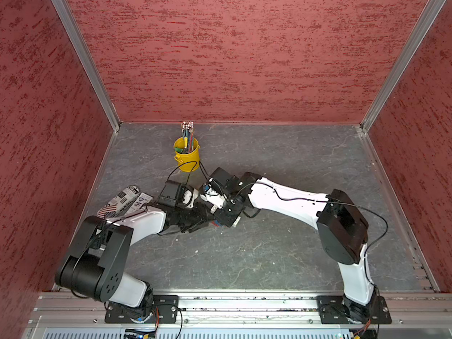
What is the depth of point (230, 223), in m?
0.778
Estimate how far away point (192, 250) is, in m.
0.866
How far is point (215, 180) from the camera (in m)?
0.713
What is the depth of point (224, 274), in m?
0.819
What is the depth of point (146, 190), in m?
1.008
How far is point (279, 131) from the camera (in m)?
1.209
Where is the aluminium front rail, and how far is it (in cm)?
(200, 311), 76.8 cm
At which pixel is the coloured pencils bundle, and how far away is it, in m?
(188, 132), 0.977 m
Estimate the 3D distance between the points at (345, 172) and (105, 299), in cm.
94.4
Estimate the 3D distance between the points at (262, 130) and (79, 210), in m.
0.819
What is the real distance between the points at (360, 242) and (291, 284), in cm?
37.1
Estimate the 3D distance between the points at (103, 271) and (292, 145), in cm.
89.6
